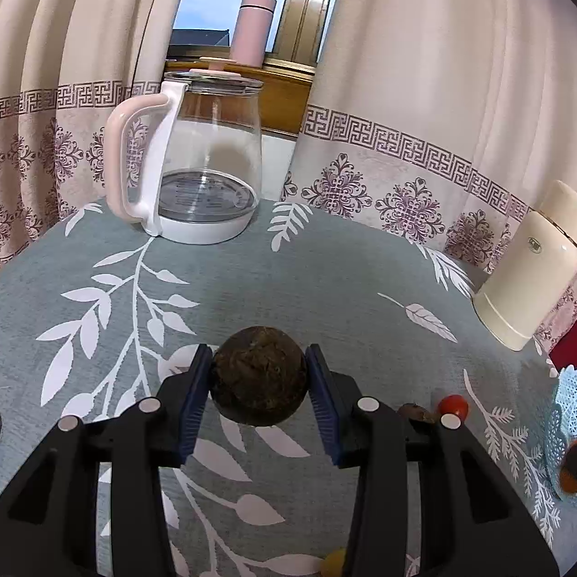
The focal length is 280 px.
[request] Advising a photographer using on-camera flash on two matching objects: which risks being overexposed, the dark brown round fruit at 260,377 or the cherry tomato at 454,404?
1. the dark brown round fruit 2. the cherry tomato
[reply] 1
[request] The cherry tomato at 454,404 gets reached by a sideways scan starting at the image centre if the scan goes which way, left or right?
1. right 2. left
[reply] 1
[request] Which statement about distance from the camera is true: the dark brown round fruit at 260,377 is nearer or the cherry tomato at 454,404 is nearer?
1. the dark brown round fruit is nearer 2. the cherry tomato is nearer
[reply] 1
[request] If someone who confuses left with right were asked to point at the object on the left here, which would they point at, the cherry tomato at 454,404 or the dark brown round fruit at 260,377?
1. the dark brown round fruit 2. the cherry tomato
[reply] 2
